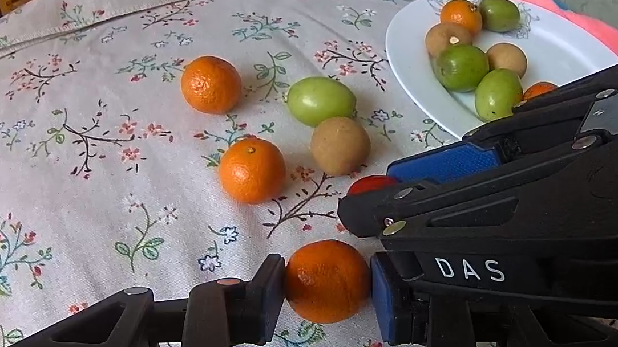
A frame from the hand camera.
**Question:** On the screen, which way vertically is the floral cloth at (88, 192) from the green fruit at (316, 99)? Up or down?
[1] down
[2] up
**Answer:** [1]

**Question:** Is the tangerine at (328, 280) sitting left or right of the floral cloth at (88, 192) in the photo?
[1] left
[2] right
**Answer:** [2]

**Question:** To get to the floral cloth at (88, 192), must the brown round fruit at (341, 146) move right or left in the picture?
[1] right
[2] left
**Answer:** [2]

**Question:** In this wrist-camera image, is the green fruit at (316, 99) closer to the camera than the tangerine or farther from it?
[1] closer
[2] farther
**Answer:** [2]

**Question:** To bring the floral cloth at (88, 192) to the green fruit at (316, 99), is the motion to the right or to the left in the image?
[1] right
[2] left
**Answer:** [1]

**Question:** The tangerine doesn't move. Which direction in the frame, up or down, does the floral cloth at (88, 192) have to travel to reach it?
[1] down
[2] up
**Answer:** [1]

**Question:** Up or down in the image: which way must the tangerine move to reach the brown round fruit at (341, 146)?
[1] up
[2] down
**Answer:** [1]

